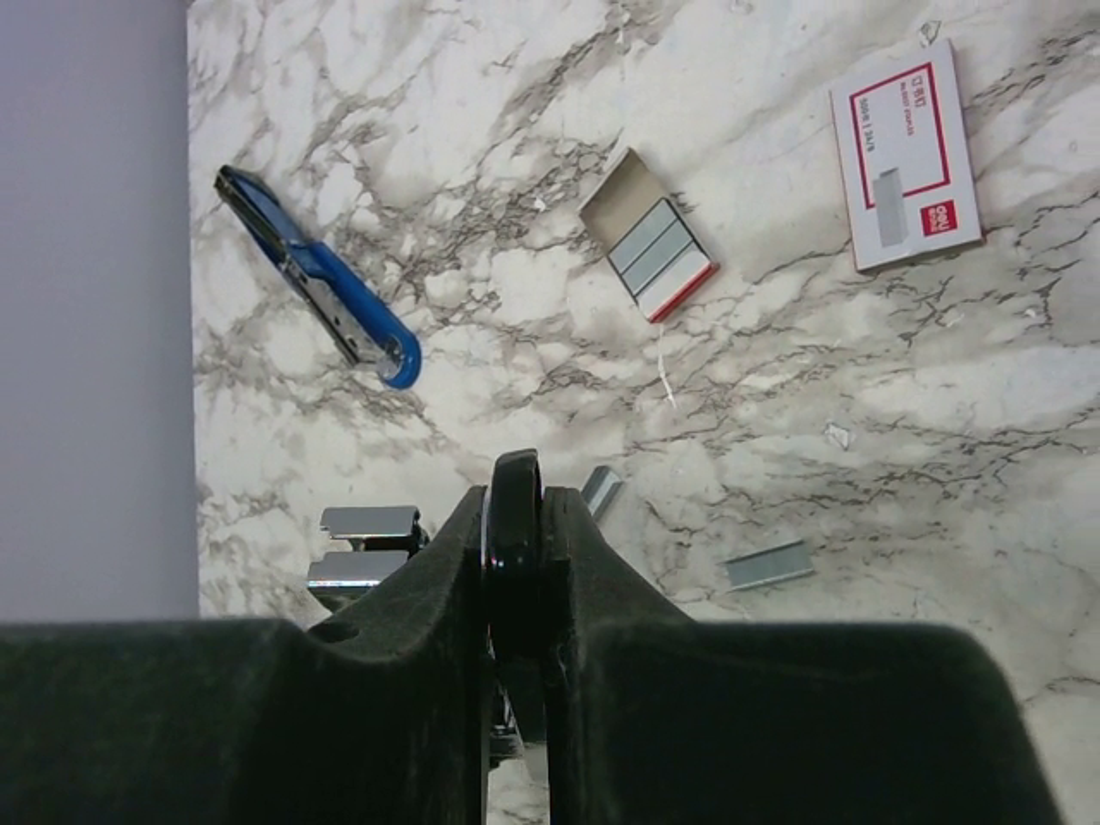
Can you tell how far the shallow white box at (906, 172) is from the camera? around 22.8 cm
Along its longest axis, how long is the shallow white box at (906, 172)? around 6.7 cm
